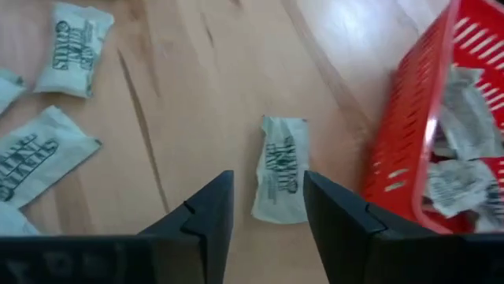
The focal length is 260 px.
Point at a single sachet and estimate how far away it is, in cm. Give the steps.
Location: (281, 175)
Edges: (279, 223), (284, 117)
Size in pixels = √((284 − 279)² + (223 − 117)²) = 106 px
Physical size ≈ 5.9 cm
Distance from the camera = focal length × physical size ÷ size in pixels = 260 × 5.9 ÷ 106 = 14.5 cm
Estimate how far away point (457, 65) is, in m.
0.179
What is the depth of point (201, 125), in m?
0.143
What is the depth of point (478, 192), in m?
0.144
